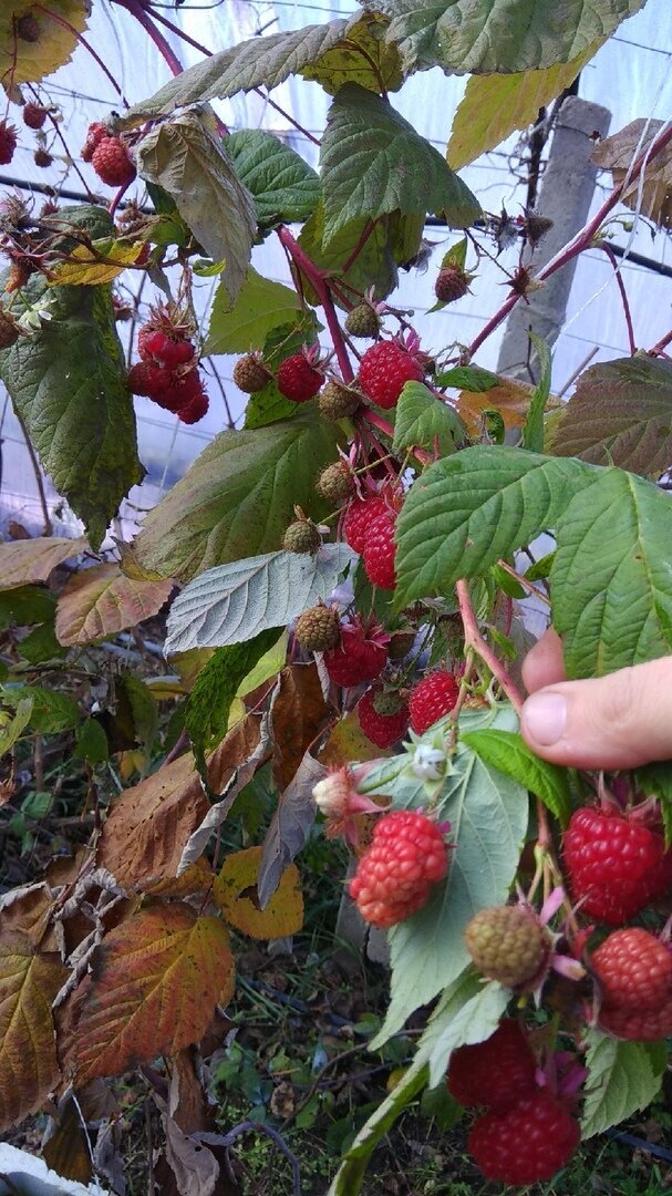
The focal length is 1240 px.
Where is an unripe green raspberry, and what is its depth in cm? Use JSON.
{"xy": [508, 945], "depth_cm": 24.4}
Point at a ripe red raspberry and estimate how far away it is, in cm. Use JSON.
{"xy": [399, 867], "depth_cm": 25.7}
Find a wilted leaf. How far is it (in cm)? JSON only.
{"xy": [204, 192], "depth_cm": 37.8}
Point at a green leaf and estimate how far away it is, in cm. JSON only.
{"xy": [240, 70], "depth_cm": 38.8}
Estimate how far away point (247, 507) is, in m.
0.429
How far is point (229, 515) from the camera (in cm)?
42.7
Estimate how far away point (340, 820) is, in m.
0.281
